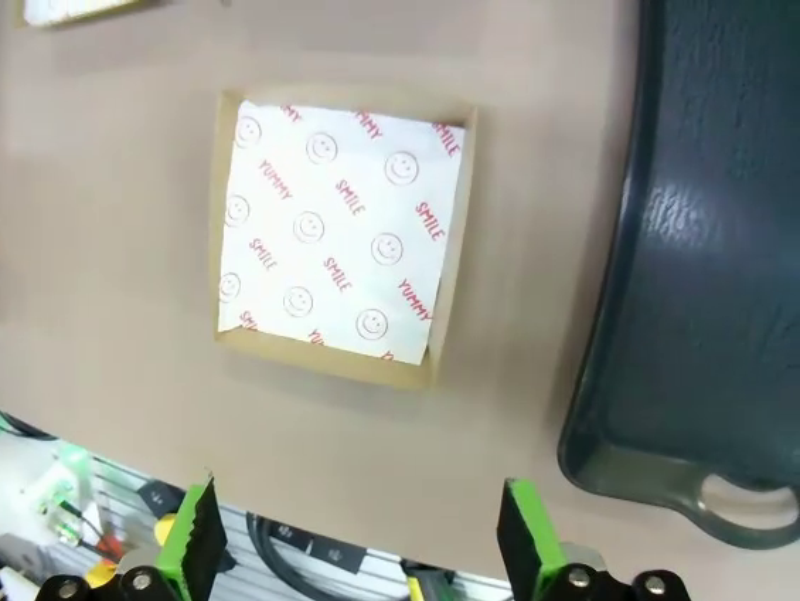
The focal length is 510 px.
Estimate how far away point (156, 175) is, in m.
0.292
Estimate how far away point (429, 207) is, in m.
0.253
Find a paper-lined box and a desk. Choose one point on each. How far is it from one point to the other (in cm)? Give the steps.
Paper-lined box: pixel (344, 238), depth ≈ 27.4 cm
Desk: pixel (109, 213), depth ≈ 31.2 cm
Offset in the image plane ≈ 16.3 cm
Depth offset = 31.2 - 27.4 = 3.8 cm
Distance = √(offset in the image plane² + depth offset²) = √(16.3² + 3.8²) = 16.7 cm
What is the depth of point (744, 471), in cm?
24.5
